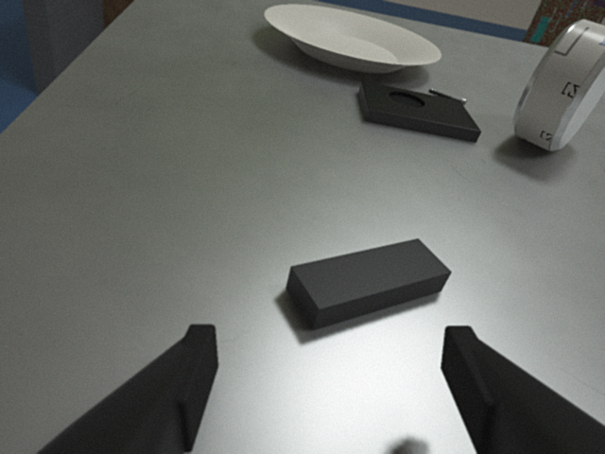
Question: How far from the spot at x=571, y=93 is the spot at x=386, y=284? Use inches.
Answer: 8

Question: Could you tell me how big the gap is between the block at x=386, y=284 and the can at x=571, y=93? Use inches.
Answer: 7

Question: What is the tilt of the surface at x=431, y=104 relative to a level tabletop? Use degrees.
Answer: 0

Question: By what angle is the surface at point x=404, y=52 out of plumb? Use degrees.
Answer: 65

